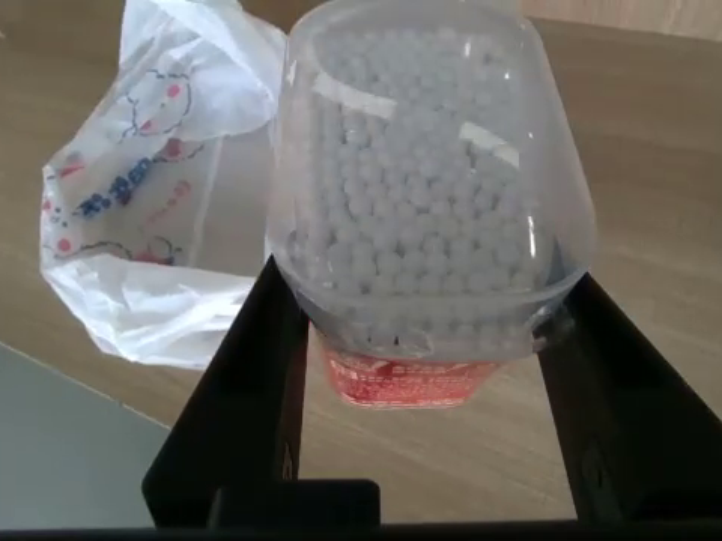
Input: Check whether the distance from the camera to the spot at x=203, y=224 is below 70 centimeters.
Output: Yes.
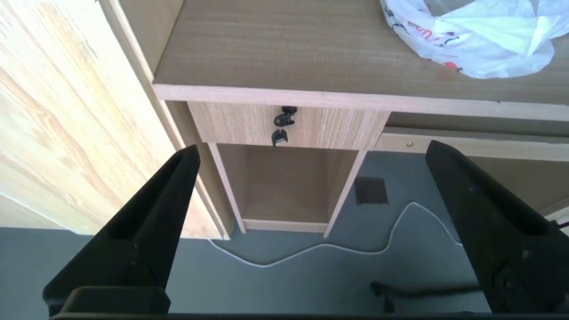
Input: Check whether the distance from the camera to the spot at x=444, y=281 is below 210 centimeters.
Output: Yes.
